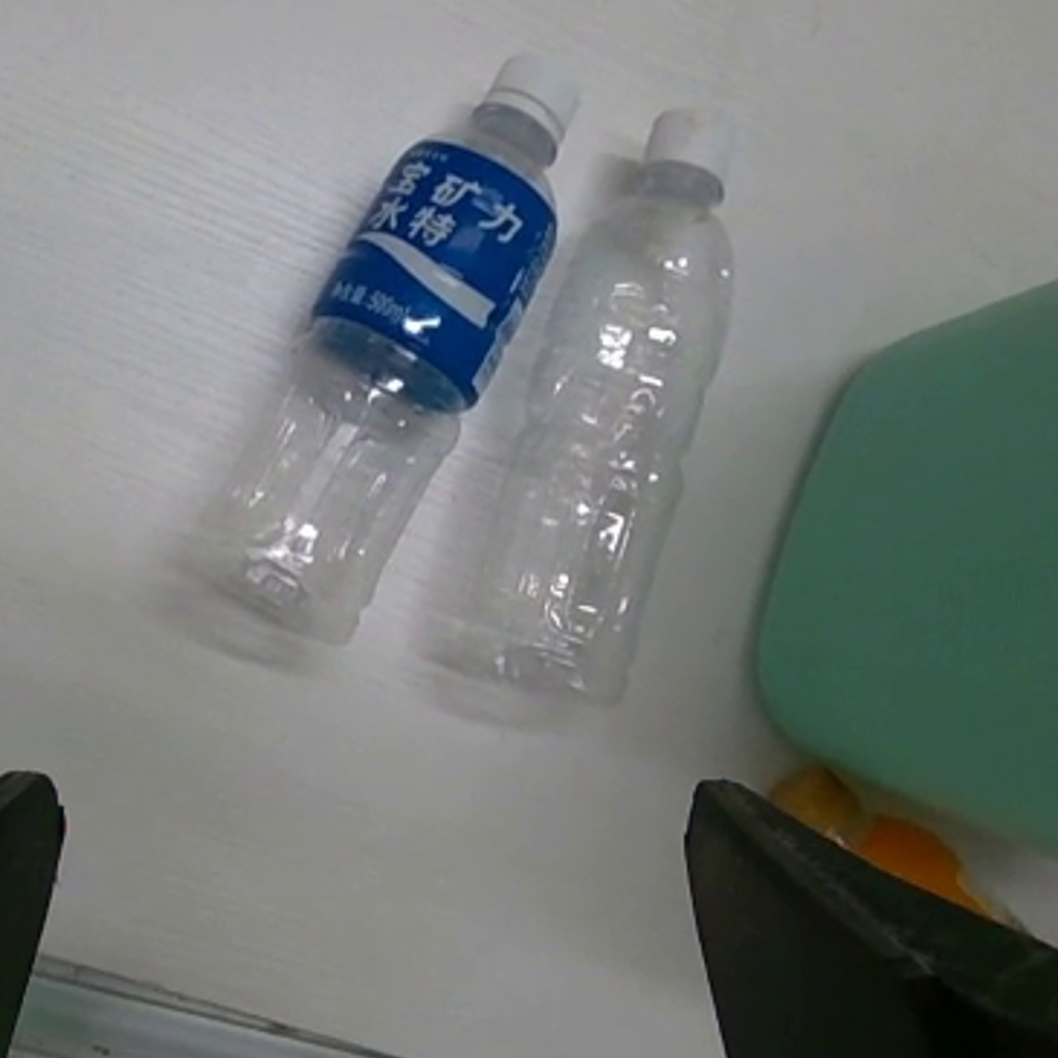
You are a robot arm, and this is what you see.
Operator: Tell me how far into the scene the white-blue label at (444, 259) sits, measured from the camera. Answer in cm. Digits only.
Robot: 35.8
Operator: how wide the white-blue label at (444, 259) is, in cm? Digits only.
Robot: 5.9
